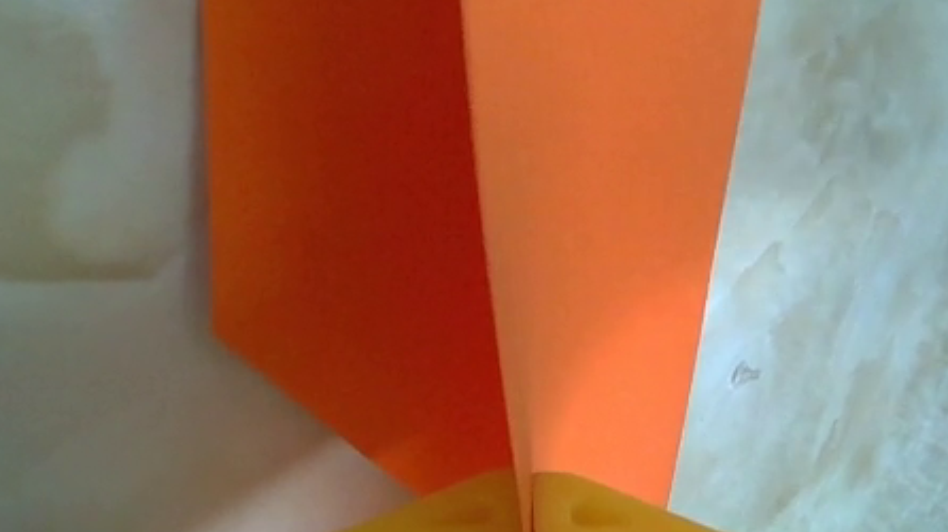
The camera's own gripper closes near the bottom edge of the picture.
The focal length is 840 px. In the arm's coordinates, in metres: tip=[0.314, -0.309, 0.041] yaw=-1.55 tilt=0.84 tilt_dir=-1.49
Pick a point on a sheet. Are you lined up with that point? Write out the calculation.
Sheet: pixel (604, 71)
Where the gripper would land if lowered vertically: (406, 427)
Gap right in the picture ≈ 0.041 m
Gap up in the picture ≈ 0.038 m
Picture right, in the arm's axes = (cos(yaw), sin(yaw)) = (cos(-1.55), sin(-1.55)) = (0.021, -1.000)
Picture up, in the arm's axes = (-sin(yaw), cos(yaw)) = (1.000, 0.021)
Move = gap right × picture right + gap up × picture up = 0.041 × (0.021, -1.000) + 0.038 × (1.000, 0.021) = (0.039, -0.040) m
New position = tip + move = (0.314, -0.309) + (0.039, -0.040) = (0.353, -0.349) m
Distance to move = √(0.039² + (-0.040)²) = 0.056 m
Lined up (within 0.02 m)? 0.056 ≥ 0.02, so no
